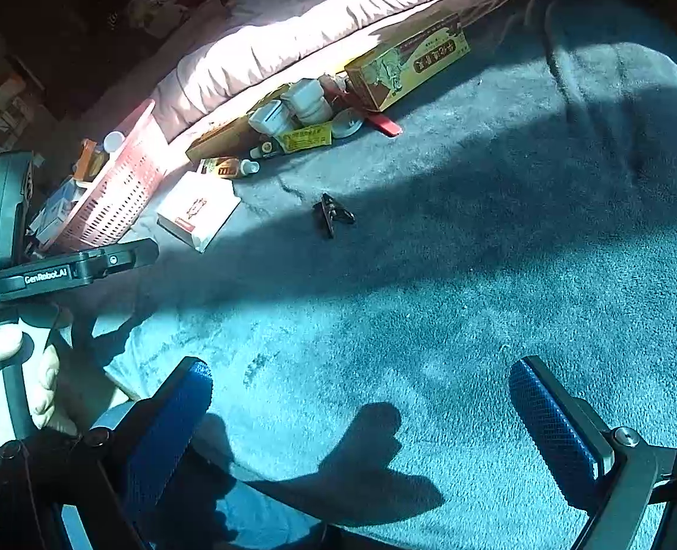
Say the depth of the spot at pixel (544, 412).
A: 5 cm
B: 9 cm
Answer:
B: 9 cm
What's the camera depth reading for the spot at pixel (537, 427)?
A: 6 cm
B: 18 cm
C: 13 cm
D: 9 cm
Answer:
D: 9 cm
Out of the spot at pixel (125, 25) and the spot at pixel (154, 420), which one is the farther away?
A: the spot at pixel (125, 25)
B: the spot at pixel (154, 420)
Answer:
A: the spot at pixel (125, 25)
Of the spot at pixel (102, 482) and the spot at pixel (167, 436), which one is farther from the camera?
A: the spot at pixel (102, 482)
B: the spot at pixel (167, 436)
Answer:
B: the spot at pixel (167, 436)
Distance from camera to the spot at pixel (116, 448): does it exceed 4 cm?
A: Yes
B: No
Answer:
A: Yes
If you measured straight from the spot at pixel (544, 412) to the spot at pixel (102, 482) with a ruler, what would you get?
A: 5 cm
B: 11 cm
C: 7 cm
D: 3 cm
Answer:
B: 11 cm
